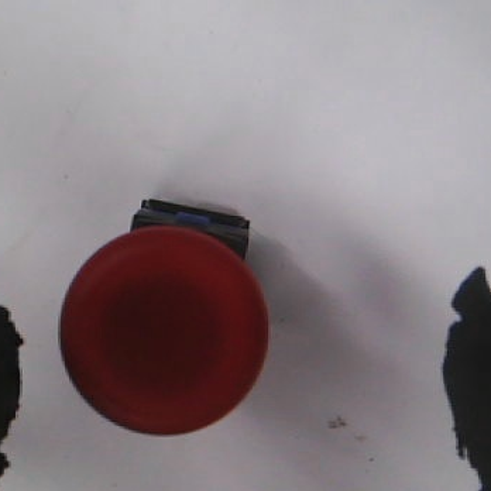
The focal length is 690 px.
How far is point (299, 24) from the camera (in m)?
0.20
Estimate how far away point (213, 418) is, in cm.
12.8
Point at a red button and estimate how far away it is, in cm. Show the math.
Location: (165, 311)
Edges: (61, 330), (267, 330)
Size in pixels = 267 - 61 = 206 px
Physical size ~ 3.8 cm
Depth = focal length * physical size / size in pixels = 690 * 3.8 / 206 = 12.7 cm
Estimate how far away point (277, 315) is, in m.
0.20
